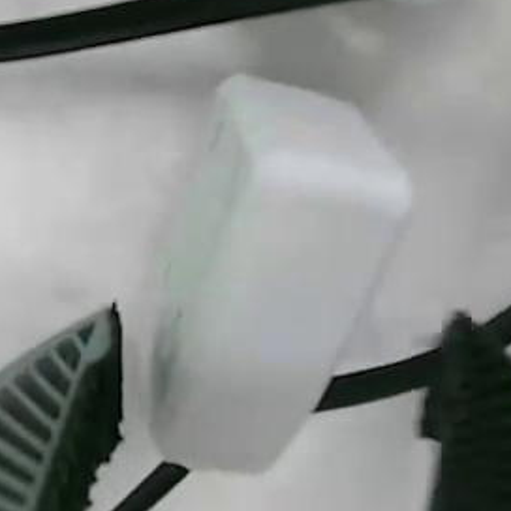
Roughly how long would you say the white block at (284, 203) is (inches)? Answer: It measures roughly 2.0 inches.
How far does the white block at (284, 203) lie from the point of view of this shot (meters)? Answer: About 0.089 meters.
